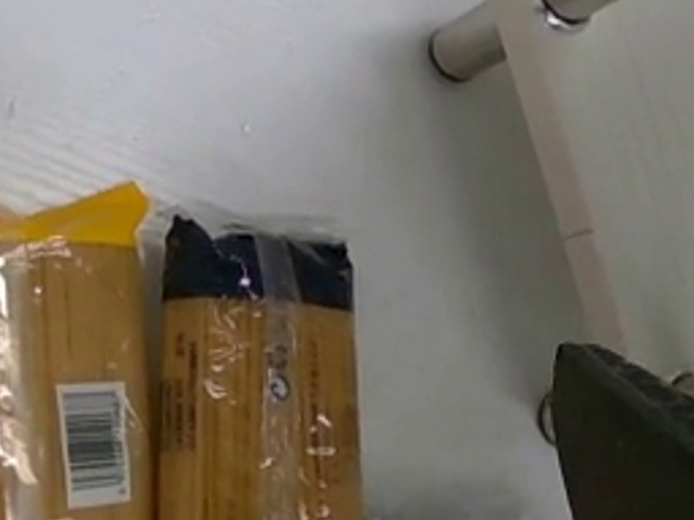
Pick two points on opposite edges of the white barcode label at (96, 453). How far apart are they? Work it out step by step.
Real size ~ 3.6 cm
Opposite edges: (92, 386), (100, 505)
Apparent size = sqrt((100 - 92)**2 + (505 - 386)**2) = 119 px
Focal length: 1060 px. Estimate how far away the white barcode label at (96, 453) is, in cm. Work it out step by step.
Distance = focal length * real size / apparent size = 1060 * 3.6 / 119 = 32.1 cm
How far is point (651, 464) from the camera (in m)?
0.11
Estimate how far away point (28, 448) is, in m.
0.32
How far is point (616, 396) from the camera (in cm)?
12.5
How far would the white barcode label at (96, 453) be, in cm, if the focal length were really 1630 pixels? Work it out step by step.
Distance = focal length * real size / apparent size = 1630 * 3.6 / 119 = 49.3 cm
